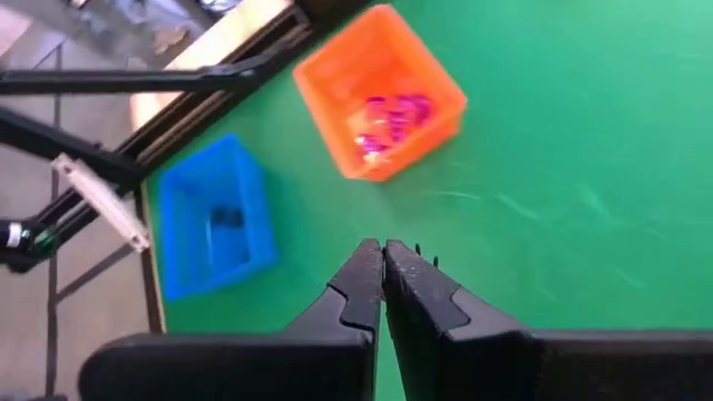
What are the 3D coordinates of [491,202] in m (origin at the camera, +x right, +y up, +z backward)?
(0.116, -0.004, -0.307)

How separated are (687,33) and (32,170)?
335.2 cm

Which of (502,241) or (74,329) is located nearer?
(502,241)

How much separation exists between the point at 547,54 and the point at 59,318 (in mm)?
2389

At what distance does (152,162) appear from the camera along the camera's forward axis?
51.0 centimetres

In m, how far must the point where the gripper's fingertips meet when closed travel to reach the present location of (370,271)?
0.028

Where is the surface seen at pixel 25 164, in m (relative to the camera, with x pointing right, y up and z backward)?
(-2.381, 0.243, -2.591)

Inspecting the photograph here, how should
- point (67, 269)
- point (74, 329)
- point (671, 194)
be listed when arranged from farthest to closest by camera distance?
point (67, 269) → point (74, 329) → point (671, 194)

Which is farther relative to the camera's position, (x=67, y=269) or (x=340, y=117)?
(x=67, y=269)

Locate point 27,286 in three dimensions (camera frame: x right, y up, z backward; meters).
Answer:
(-1.887, -0.513, -2.068)

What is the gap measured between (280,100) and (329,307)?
1.396ft

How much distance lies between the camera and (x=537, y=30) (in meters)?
0.338

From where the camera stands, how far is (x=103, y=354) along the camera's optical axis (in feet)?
0.109

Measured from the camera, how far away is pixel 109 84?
39.4 centimetres

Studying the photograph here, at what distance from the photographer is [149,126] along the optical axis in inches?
20.81

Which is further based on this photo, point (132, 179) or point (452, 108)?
point (132, 179)

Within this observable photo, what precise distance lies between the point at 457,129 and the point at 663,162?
156 millimetres

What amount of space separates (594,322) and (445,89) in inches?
8.05

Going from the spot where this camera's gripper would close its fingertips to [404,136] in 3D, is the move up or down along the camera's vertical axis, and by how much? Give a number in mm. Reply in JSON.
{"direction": "up", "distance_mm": 79}

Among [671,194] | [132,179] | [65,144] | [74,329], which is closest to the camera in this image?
[671,194]

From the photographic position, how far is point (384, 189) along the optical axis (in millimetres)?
355

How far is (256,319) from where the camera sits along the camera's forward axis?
0.371 m

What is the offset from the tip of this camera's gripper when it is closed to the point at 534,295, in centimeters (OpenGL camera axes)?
(12.5, -5.5, -16.3)

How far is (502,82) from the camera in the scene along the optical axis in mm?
336

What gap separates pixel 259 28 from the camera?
1.602 ft

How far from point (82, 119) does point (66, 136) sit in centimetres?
230.8

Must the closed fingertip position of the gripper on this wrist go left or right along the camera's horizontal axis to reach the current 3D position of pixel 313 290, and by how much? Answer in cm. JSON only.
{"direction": "left", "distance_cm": 5.1}
